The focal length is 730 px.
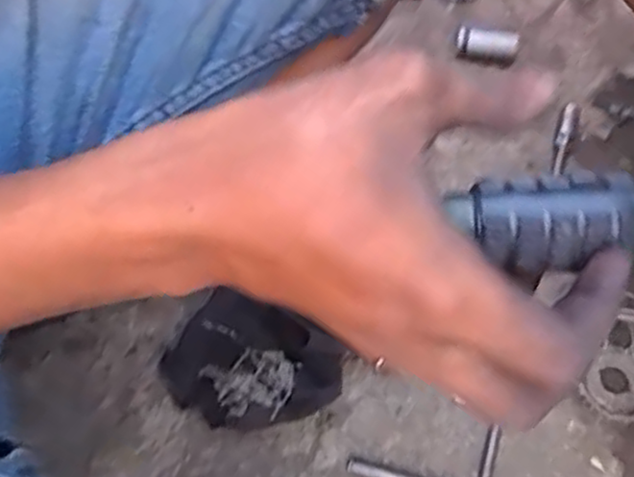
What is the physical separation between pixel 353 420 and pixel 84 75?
1.053 ft

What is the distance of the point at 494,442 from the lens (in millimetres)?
534

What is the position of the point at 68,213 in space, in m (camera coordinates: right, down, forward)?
(-0.067, -0.007, 0.204)

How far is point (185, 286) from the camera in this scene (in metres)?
0.227

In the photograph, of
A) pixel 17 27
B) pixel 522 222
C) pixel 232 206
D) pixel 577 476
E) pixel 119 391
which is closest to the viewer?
pixel 232 206

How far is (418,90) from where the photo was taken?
0.202 metres

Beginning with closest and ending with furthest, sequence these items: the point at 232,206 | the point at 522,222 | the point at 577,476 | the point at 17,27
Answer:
the point at 232,206
the point at 522,222
the point at 17,27
the point at 577,476

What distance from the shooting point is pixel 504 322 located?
191 millimetres

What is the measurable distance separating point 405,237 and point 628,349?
1.477 ft

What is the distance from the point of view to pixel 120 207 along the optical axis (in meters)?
0.202

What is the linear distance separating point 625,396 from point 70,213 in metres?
0.473

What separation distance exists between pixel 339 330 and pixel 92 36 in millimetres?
210

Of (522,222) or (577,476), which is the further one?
(577,476)

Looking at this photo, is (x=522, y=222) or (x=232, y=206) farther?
(x=522, y=222)

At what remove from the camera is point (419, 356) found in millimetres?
203

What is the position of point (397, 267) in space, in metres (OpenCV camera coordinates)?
(0.021, 0.008, 0.188)

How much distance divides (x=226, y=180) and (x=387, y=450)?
15.31 inches

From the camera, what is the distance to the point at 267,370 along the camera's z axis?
52.2 cm

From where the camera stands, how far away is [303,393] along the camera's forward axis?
1.695 feet

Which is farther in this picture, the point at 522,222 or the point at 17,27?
the point at 17,27

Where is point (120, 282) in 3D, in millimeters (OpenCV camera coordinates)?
(-58, 13, 222)

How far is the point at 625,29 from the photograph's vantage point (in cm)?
70.7

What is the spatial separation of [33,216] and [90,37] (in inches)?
6.55
